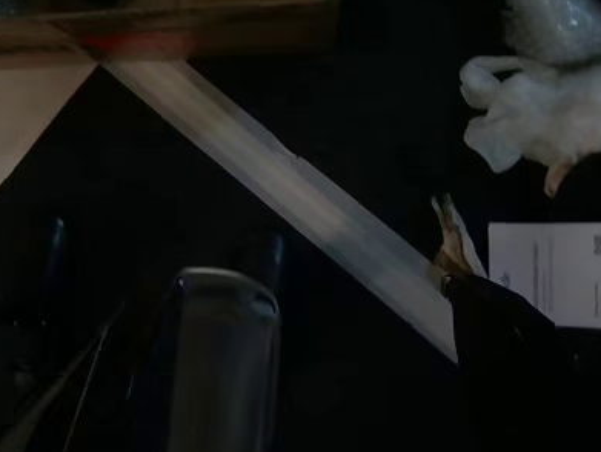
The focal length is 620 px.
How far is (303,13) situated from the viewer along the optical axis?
0.486 metres

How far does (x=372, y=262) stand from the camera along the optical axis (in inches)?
26.08

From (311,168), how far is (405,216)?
0.109m

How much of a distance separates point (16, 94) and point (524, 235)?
0.545 meters

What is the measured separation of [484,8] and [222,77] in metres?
0.275

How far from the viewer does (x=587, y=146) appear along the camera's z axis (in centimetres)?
59.3

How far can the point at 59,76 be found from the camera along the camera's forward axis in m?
0.646

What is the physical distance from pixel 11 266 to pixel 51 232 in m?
0.062

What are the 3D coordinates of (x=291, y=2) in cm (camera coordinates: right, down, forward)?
(-0.7, -16.3, 45.5)

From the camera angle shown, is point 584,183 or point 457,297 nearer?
point 457,297

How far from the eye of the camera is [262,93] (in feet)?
2.115

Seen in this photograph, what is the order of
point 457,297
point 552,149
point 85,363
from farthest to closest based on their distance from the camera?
point 552,149 > point 457,297 > point 85,363

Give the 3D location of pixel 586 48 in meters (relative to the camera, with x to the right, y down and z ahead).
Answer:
(0.259, -0.162, 0.586)

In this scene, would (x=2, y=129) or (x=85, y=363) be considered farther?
(x=2, y=129)

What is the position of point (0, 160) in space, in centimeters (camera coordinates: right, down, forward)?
(-32.4, -7.0, 65.9)

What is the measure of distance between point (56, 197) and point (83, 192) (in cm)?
3.0

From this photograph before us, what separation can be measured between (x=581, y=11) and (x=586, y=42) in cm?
2.8

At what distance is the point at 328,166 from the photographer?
0.656 m

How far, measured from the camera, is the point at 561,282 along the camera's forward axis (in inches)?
25.23

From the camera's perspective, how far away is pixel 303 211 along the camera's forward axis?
0.659m

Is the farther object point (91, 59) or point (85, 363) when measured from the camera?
point (91, 59)

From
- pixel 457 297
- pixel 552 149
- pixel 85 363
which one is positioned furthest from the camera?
pixel 552 149

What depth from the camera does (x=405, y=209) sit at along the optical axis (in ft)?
2.173
